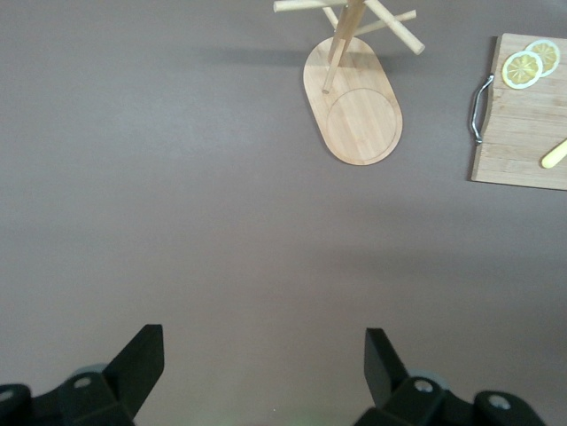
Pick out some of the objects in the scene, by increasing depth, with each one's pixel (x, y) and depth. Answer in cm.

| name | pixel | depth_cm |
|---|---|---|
| lemon slice | [548, 51] | 55.0 |
| lemon slice | [522, 69] | 55.5 |
| wooden cutting board | [519, 128] | 57.5 |

